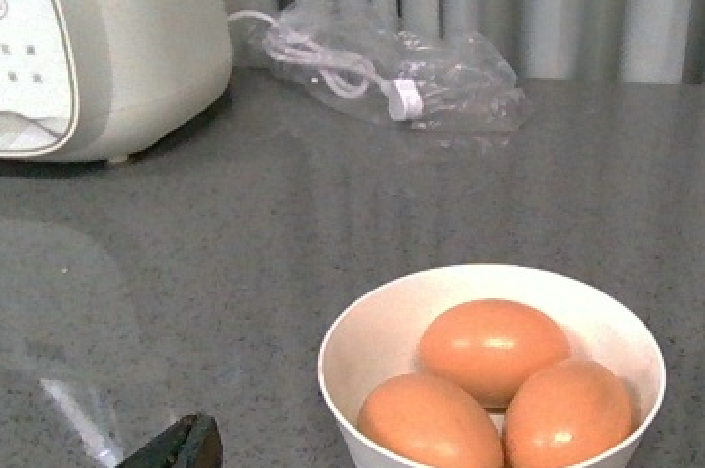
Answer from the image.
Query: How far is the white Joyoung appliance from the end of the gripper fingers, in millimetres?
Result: roughly 446 millimetres
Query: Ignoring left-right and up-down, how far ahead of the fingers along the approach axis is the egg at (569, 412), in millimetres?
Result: roughly 116 millimetres
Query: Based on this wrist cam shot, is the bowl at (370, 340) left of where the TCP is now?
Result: yes
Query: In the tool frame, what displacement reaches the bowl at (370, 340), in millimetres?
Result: left by 42 millimetres, down by 99 millimetres and forward by 164 millimetres
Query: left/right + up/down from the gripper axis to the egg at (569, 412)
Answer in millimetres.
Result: right by 26 millimetres and down by 93 millimetres
